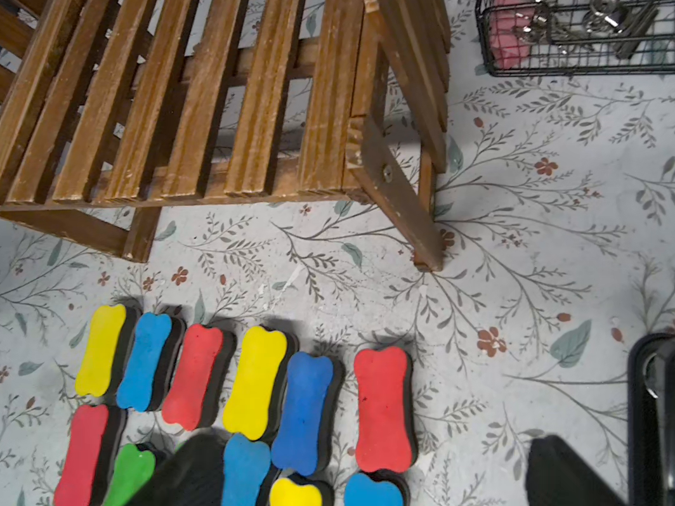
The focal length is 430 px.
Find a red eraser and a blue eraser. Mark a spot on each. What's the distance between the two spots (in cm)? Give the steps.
Red eraser: at (386, 449), depth ≈ 27.4 cm
Blue eraser: at (314, 373), depth ≈ 30.6 cm
Gap in the image plane ≈ 6.1 cm
Depth gap = 30.6 - 27.4 = 3.2 cm
Straight-line distance = √(gap in the image plane² + depth gap²) = √(6.1² + 3.2²) = 6.9 cm
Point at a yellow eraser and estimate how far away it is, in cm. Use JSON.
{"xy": [251, 409], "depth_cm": 31.5}
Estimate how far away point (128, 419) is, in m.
0.370
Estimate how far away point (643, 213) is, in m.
0.294
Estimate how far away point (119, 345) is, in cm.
37.6
